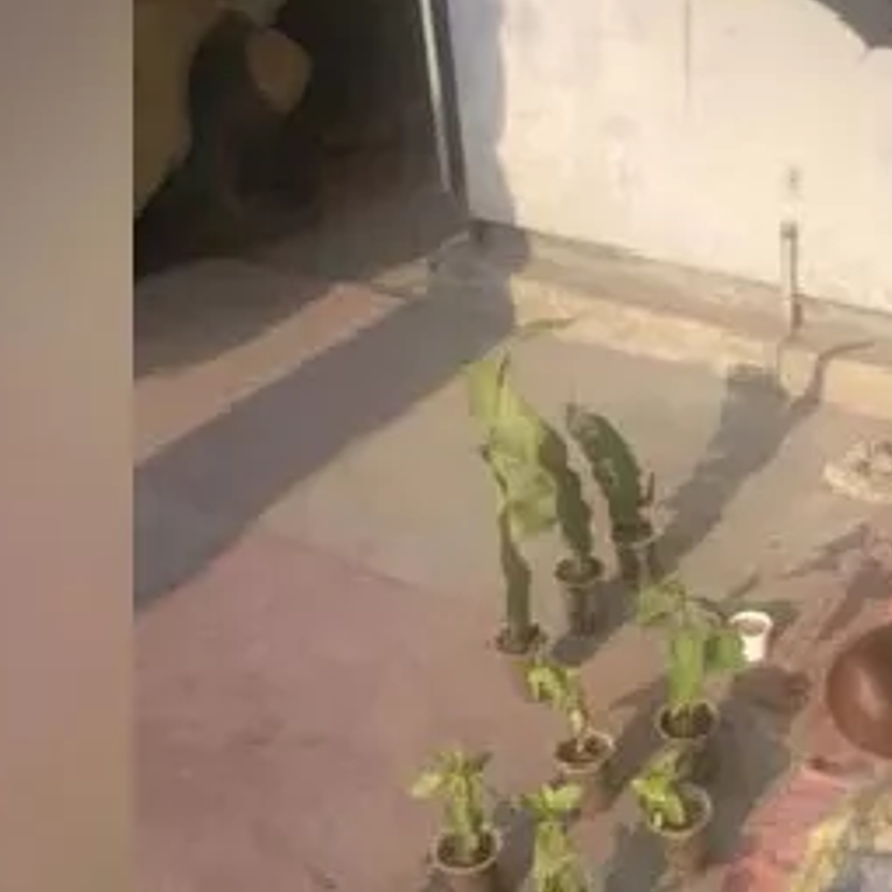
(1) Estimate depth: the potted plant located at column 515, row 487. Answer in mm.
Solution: 3110 millimetres.
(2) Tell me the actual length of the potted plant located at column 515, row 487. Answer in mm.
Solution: around 386 millimetres
